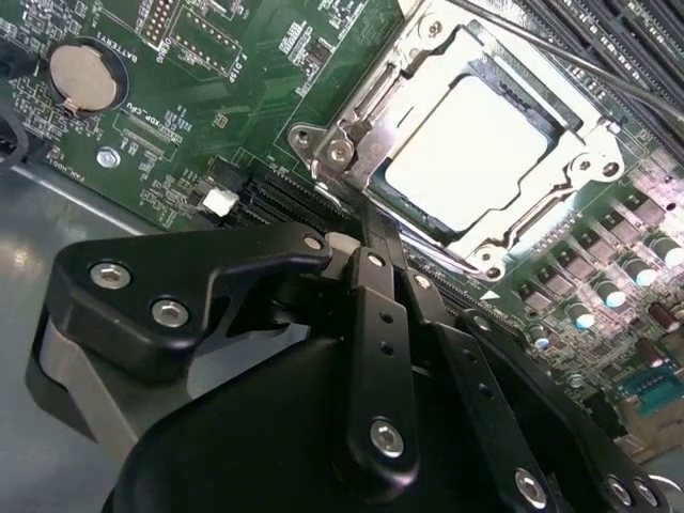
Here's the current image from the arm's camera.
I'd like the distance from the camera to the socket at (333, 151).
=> 14.4 centimeters
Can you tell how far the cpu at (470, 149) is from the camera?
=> 14.0 centimeters
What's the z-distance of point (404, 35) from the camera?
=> 12.5 centimeters
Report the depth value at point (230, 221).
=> 15.1 centimeters
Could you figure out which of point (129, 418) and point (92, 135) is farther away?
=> point (92, 135)
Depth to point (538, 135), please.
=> 13.8 centimeters
